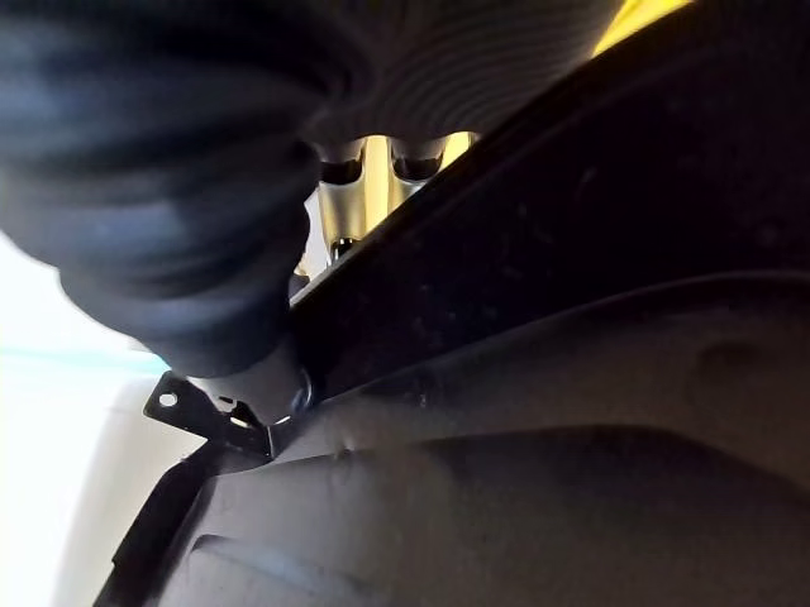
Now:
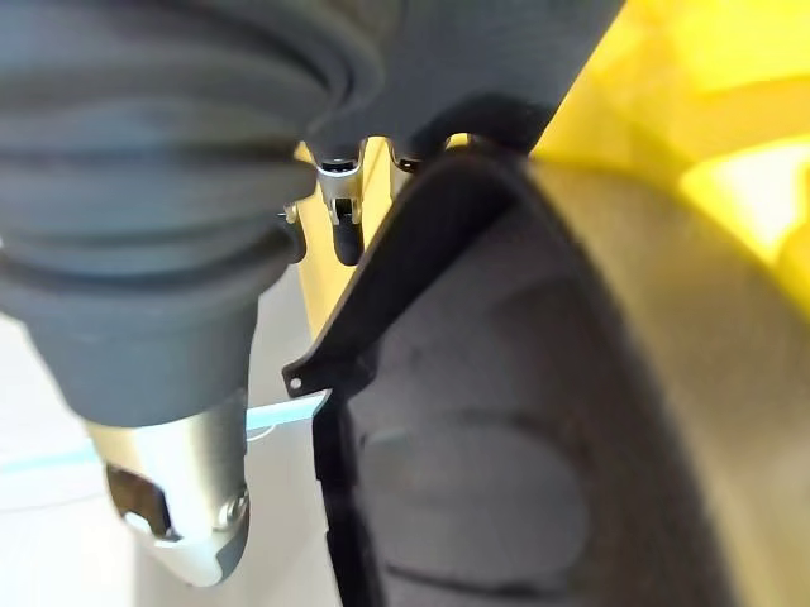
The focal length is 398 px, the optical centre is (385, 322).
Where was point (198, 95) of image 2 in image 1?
on the gripper
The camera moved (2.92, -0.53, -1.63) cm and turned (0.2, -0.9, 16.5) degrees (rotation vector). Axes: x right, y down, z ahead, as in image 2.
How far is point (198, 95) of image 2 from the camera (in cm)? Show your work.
Same point in image 1: it moves with the camera, so can't triangulate
Depth ≈ 3.9 cm
